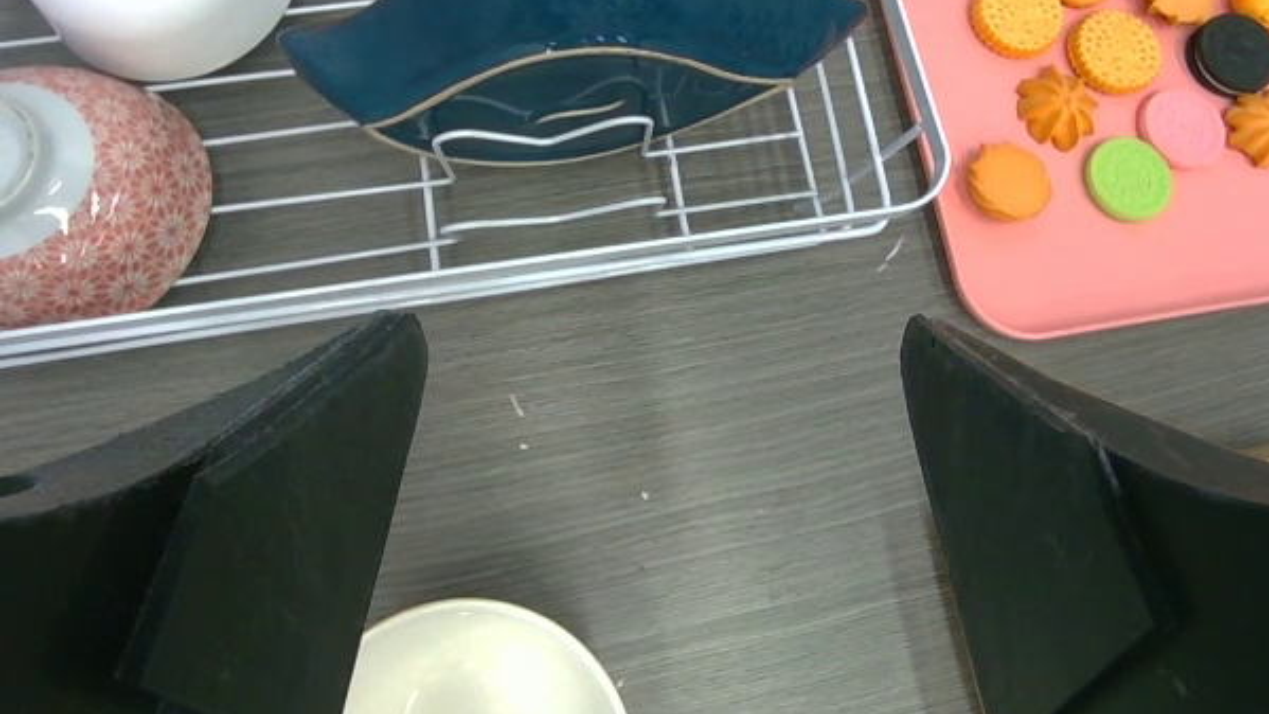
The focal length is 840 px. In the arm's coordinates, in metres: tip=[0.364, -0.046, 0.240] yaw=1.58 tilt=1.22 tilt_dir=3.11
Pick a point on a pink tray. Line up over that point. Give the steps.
Pink tray: at (1187, 272)
Going straight down, the gripper lands at: (621, 449)
Error right in the image ≈ 0.279 m
Error up in the image ≈ 0.084 m
Image right, in the arm's axes = (cos(yaw), sin(yaw)) = (cos(1.58), sin(1.58)) = (-0.009, 1.000)
Image up, in the arm's axes = (-sin(yaw), cos(yaw)) = (-1.000, -0.009)
Move = error right * image right + error up * image up = 0.279 * (-0.009, 1.000) + 0.084 * (-1.000, -0.009) = (-0.087, 0.278) m
New position = tip + move = (0.364, -0.046) + (-0.087, 0.278) = (0.277, 0.232) m
Length of the move = sqrt((-0.087)^2 + 0.278^2) = 0.291 m
Lined up already (within 0.02 m)? 0.291 >= 0.02, so no
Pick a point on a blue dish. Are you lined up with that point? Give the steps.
Blue dish: at (575, 39)
Going straight down, the gripper lands at: (621, 449)
Error right in the image ≈ -0.020 m
Error up in the image ≈ 0.115 m
Image right, in the arm's axes = (cos(yaw), sin(yaw)) = (cos(1.58), sin(1.58)) = (-0.009, 1.000)
Image up, in the arm's axes = (-sin(yaw), cos(yaw)) = (-1.000, -0.009)
Move = error right * image right + error up * image up = -0.020 * (-0.009, 1.000) + 0.115 * (-1.000, -0.009) = (-0.115, -0.021) m
New position = tip + move = (0.364, -0.046) + (-0.115, -0.021) = (0.249, -0.067) m
Length of the move = sqrt((-0.115)^2 + (-0.021)^2) = 0.117 m
Lined up (within 0.02 m)? 0.117 >= 0.02, so no
